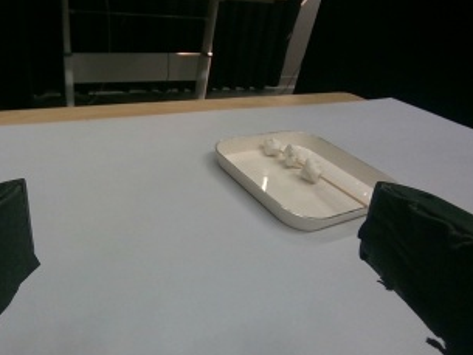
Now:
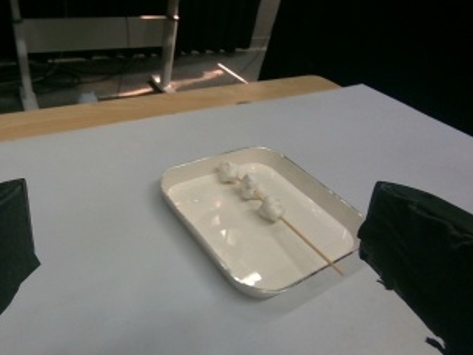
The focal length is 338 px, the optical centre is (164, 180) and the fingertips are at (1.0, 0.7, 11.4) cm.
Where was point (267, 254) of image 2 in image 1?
[310, 204]
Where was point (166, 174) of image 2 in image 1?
[220, 144]
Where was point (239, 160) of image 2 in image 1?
[281, 140]
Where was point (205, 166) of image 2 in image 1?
[252, 142]
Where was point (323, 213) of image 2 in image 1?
[356, 180]
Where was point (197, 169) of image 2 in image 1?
[246, 143]
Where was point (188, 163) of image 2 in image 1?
[238, 137]
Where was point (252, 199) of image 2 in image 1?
[293, 167]
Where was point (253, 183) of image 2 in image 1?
[295, 151]
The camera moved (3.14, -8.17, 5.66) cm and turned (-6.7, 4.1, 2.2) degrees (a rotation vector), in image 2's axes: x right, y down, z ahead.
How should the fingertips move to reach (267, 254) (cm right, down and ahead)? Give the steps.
Match in image 1: (310, 204)
Lens distortion: small
Corrected for the turn = (310, 204) rotated by (6.7, -4.1, -2.2) degrees = (282, 159)
Shift in y = 159 - 254 = -95 px
Pixels from centre = 159 - 180 = -21 px
Depth = (focal length · move down - pixels from centre · move ahead) / shift = (338 · (-8.17) - (-21) · 5.66) / (-95) = (-2761.46 - (-118.86)) / (-95) = -2642.6 / (-95) = 27.8 cm
Right of the camera = (x - centre x) · depth / focal length = (267 - 164) · 27.8 / 338 = 8.5 cm
Down from the camera = (y - centre y) · depth / focal length = (254 - 180) · 27.8 / 338 = 6.1 cm
Offset = (right, down, depth) - fingertips = (8.5, 6.1, 27.8) - (1.0, 0.7, 11.4) = (7.5, 5.4, 16.4) cm
Between the fingers? no
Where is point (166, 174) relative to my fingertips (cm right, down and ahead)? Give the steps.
Match in image 1: (220, 144)
Lens distortion: small
Corrected for the turn = (220, 144) rotated by (6.7, -4.1, -2.2) degrees = (194, 102)
Shift in y = 102 - 174 = -72 px
Pixels from centre = 102 - 180 = -78 px
Depth = (focal length · move down - pixels from centre · move ahead) / shift = (338 · (-8.17) - (-78) · 5.66) / (-72) = (-2761.46 - (-441.48)) / (-72) = -2319.98 / (-72) = 32.2 cm
Right of the camera = (x - centre x) · depth / focal length = (166 - 164) · 32.2 / 338 = 0.2 cm
Down from the camera = (y - centre y) · depth / focal length = (174 - 180) · 32.2 / 338 = -0.6 cm
Offset = (right, down, depth) - fingertips = (0.2, -0.6, 32.2) - (1.0, 0.7, 11.4) = (-0.8, -1.3, 20.8) cm
Between the fingers? no
